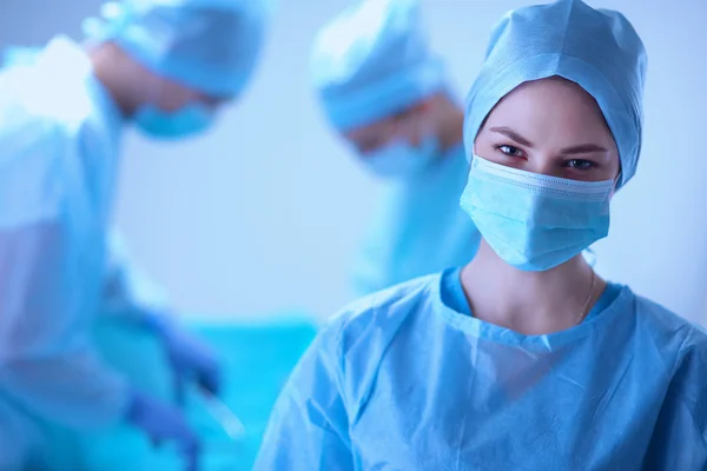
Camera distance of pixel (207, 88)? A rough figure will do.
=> I'd say 5 feet.
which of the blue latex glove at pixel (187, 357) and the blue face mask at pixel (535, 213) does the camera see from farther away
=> Looks like the blue latex glove.
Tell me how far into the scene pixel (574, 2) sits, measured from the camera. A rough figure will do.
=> Estimated at 4 feet.
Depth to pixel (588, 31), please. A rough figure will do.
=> That's 4 feet.
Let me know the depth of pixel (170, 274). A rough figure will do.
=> Pixel (170, 274) sits about 8 feet away.
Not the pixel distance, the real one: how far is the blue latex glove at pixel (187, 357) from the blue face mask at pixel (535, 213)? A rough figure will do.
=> My estimate is 3 feet.
